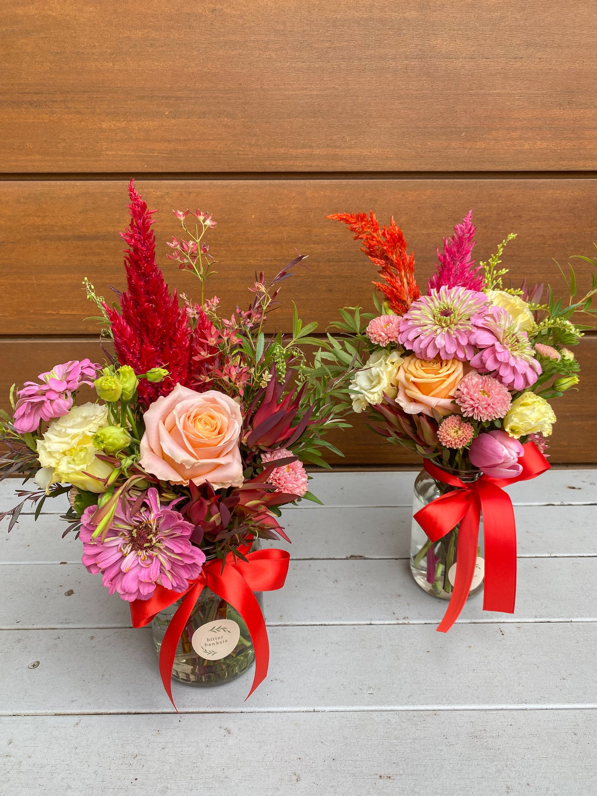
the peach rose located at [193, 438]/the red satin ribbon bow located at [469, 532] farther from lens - the red satin ribbon bow
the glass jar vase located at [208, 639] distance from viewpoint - 47.6 cm
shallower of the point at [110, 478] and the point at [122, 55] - the point at [110, 478]
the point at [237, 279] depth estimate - 73.2 cm
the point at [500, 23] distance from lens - 66.0 cm
